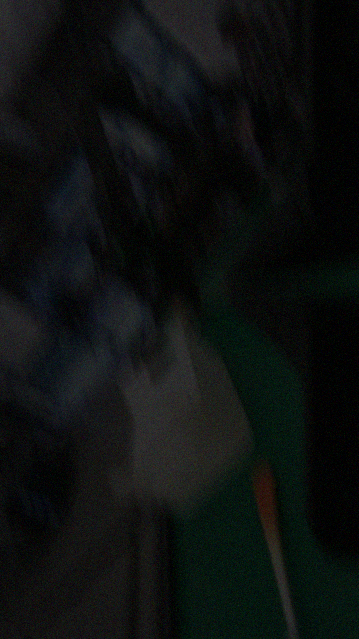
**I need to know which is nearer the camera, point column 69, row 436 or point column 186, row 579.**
point column 186, row 579

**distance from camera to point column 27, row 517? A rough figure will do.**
3.0 m

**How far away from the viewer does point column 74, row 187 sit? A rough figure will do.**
4.4 m

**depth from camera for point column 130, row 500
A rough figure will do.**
2.1 m

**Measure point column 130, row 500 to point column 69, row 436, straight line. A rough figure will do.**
2.2 m

